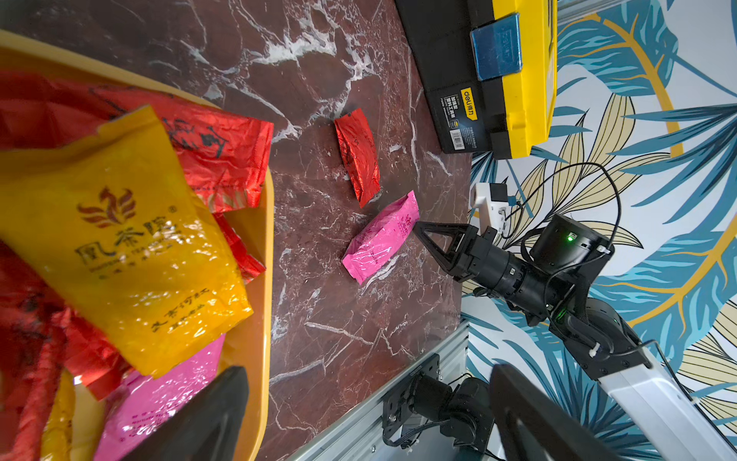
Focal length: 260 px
distance camera the orange-yellow tea bag at pixel <120, 240>
Answer: Approx. 9.7 cm.
From the camera's viewpoint, is the spot at <278, 109> closer in than the spot at <221, 321>?
Answer: Nope.
Report the depth value at the spot at <455, 128>.
Answer: Approx. 47.7 cm.
Taking 10 cm as the threshold, is the spot at <503, 277> beyond it from the camera?
Answer: Yep.
Along the viewing direction, how far away is the spot at <465, 363>?
Answer: Approx. 74.5 cm.
Depth reading at the spot at <539, 255>?
Answer: Approx. 33.1 cm.
Estimate the camera's range to the spot at <314, 230>.
Answer: Approx. 29.5 cm.
Using depth, how far is the orange-yellow tea bag at pixel <120, 240> from the spot at <221, 321>?
Answer: Approx. 6.6 cm.
